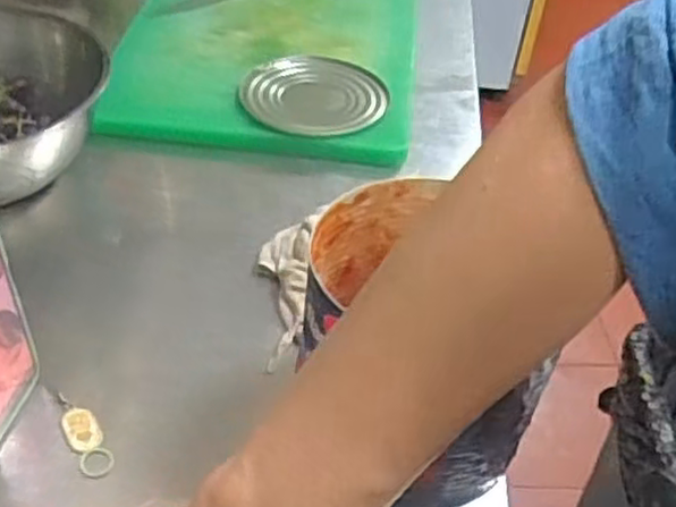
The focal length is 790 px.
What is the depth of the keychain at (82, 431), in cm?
55.6
